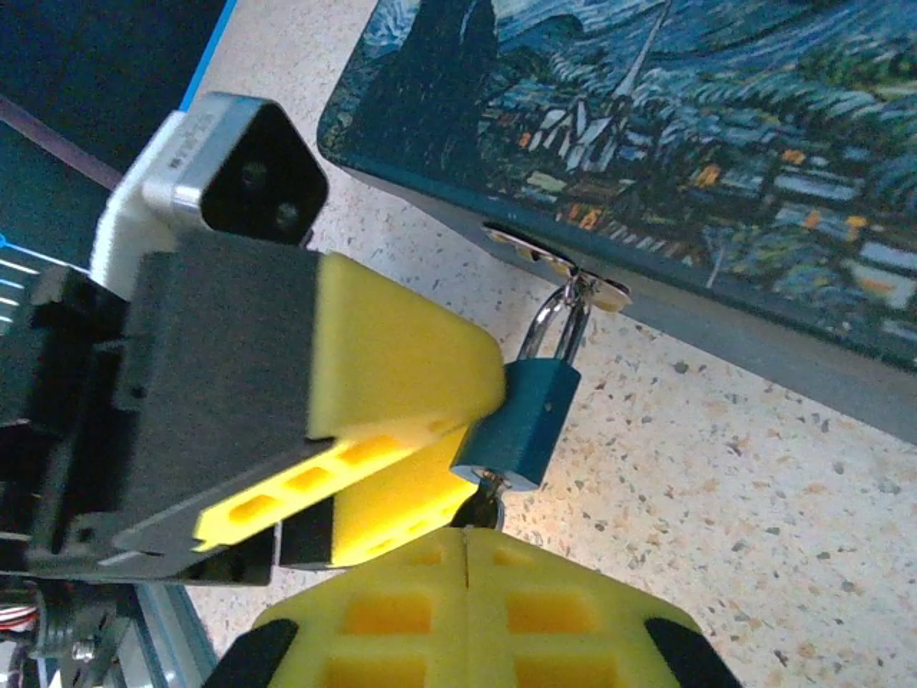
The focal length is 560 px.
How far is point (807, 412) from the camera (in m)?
0.124
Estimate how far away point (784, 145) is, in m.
0.070
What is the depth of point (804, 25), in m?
0.072
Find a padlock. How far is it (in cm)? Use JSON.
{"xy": [507, 450], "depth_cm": 10.3}
